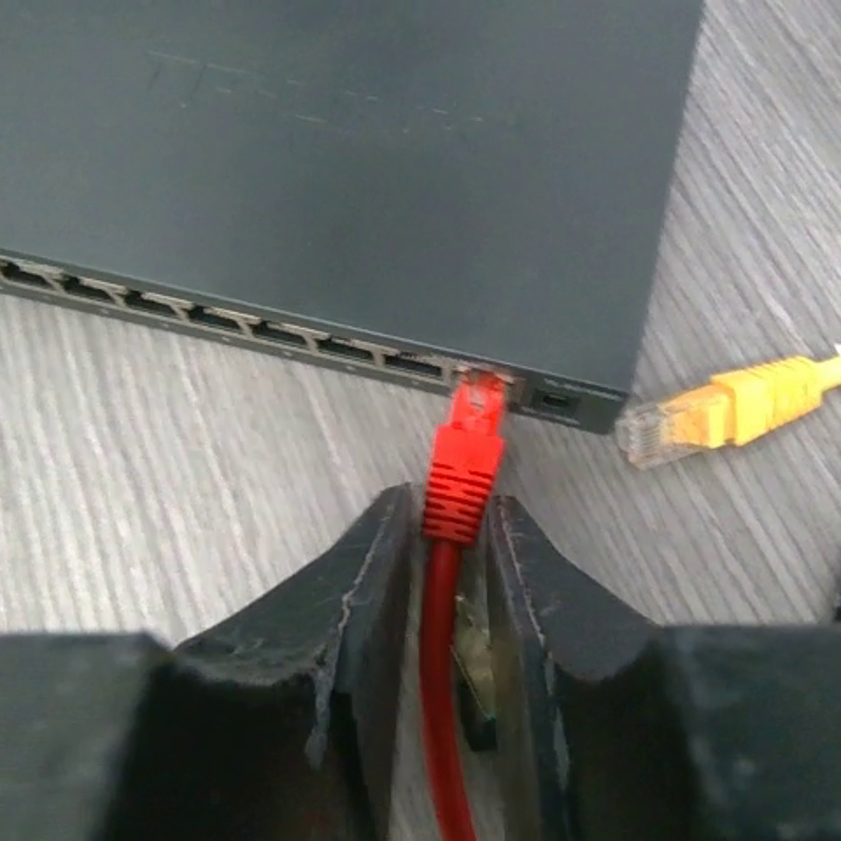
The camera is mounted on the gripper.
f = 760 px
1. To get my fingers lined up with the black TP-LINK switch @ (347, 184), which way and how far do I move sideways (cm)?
2.0 to the left
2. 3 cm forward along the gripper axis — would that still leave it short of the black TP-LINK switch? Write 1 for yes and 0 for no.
1
